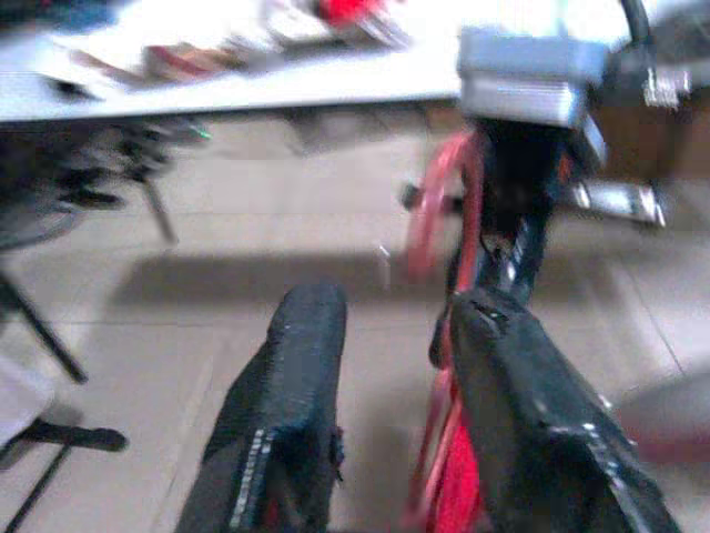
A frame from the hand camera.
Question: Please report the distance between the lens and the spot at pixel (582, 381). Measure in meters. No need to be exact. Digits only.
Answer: 0.07

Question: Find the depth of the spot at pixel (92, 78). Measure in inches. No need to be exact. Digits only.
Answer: 25

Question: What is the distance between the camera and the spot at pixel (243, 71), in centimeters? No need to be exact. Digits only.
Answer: 68

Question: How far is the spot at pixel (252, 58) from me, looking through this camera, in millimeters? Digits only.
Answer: 677

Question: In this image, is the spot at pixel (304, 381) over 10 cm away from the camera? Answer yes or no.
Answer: no

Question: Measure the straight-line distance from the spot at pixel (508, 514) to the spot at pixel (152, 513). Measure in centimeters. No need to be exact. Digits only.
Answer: 100

